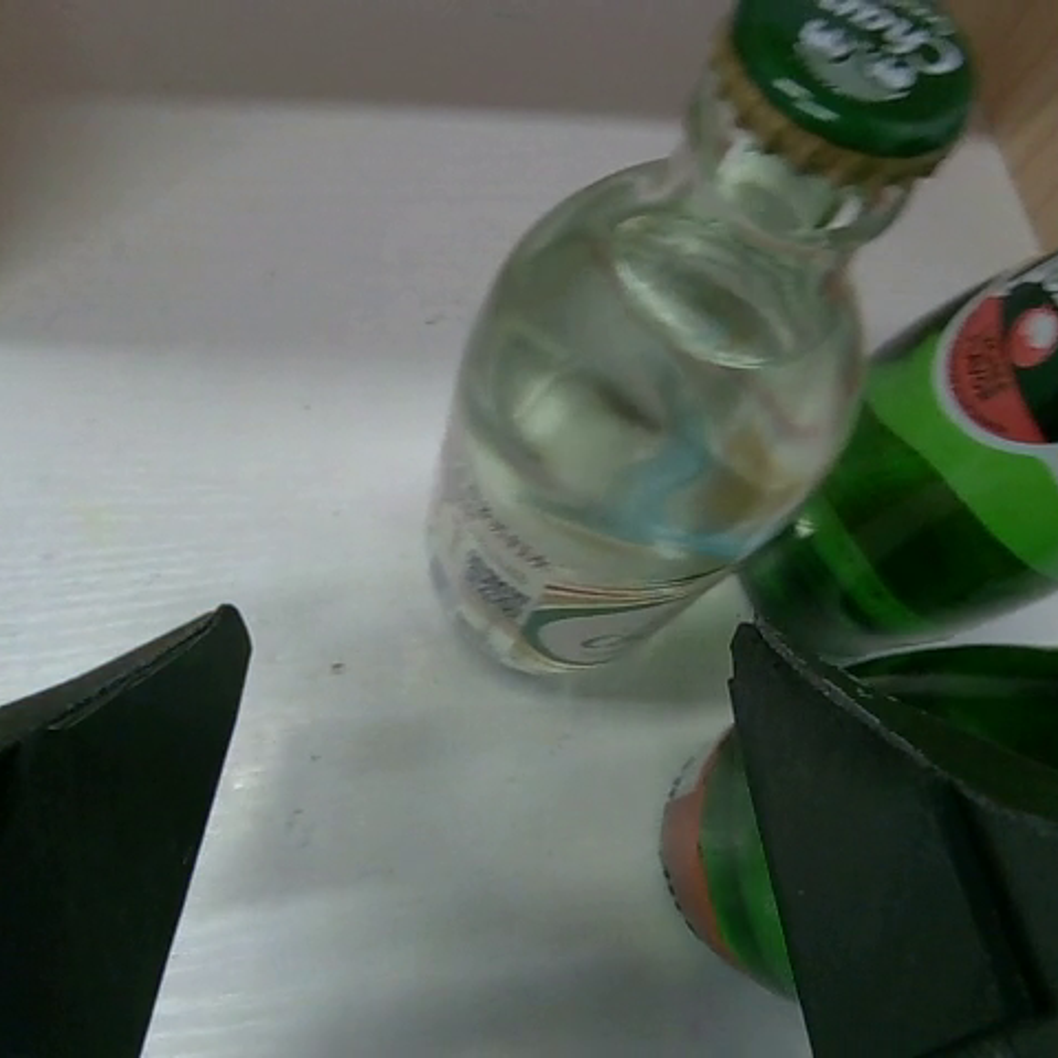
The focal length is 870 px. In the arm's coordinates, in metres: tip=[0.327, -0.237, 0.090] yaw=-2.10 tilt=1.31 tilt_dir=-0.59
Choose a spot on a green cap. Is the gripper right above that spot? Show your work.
Green cap: at (871, 76)
Going straight down, the gripper lands at: (432, 727)
Error right in the picture ≈ 0.022 m
Error up in the picture ≈ 0.030 m
Picture right, in the arm's axes = (cos(yaw), sin(yaw)) = (cos(-2.10), sin(-2.10)) = (-0.505, -0.863)
Picture up, in the arm's axes = (-sin(yaw), cos(yaw)) = (0.863, -0.505)
Move = error right × picture right + error up × picture up = 0.022 × (-0.505, -0.863) + 0.030 × (0.863, -0.505) = (0.015, -0.034) m
Target = tip + move = (0.327, -0.237) + (0.015, -0.034) = (0.342, -0.271) m
Distance to move = √(0.015² + (-0.034)²) = 0.037 m
Lined up (within 0.02 m)? 0.037 ≥ 0.02, so no
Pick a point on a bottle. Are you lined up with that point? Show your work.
Bottle: at (657, 395)
Going straight down, the gripper lands at: (432, 727)
Error right in the picture ≈ 0.014 m
Error up in the picture ≈ 0.019 m
Picture right, in the arm's axes = (cos(yaw), sin(yaw)) = (cos(-2.10), sin(-2.10)) = (-0.505, -0.863)
Picture up, in the arm's axes = (-sin(yaw), cos(yaw)) = (0.863, -0.505)
Move = error right × picture right + error up × picture up = 0.014 × (-0.505, -0.863) + 0.019 × (0.863, -0.505) = (0.009, -0.022) m
Target = tip + move = (0.327, -0.237) + (0.009, -0.022) = (0.336, -0.259) m
Distance to move = √(0.009² + (-0.022)²) = 0.024 m
Lined up (within 0.02 m)? 0.024 ≥ 0.02, so no
